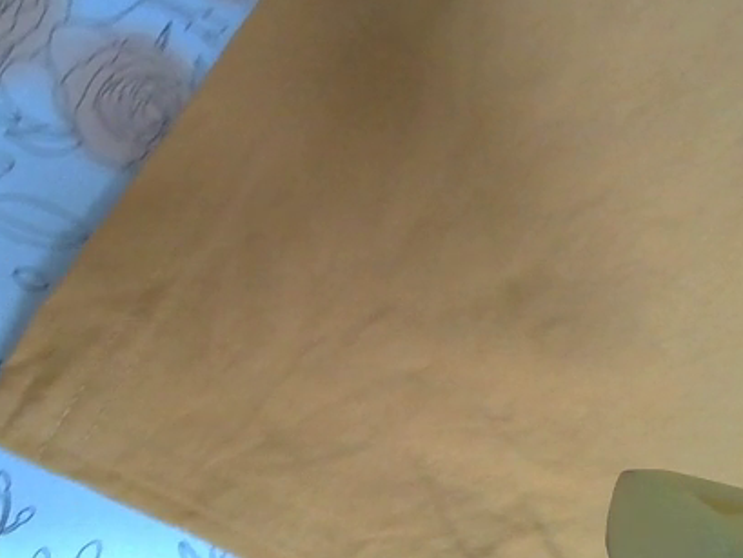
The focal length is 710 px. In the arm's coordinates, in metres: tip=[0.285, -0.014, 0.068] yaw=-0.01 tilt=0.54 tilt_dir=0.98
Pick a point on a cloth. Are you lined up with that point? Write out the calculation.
Cloth: at (485, 239)
Where the gripper would land: (203, 411)
Error right in the picture ≈ 0.069 m
Error up in the picture ≈ 0.035 m
Picture right, in the arm's axes = (cos(yaw), sin(yaw)) = (cos(-0.01), sin(-0.01)) = (1.000, -0.010)
Picture up, in the arm's axes = (-sin(yaw), cos(yaw)) = (0.010, 1.000)
Move = error right · picture right + error up · picture up = 0.069 · (1.000, -0.010) + 0.035 · (0.010, 1.000) = (0.069, 0.034) m
New position = tip + move = (0.285, -0.014) + (0.069, 0.034) = (0.354, 0.020) m
Length of the move = √(0.069² + 0.034²) = 0.077 m
Lined up (within 0.02 m)? 0.077 ≥ 0.02, so no
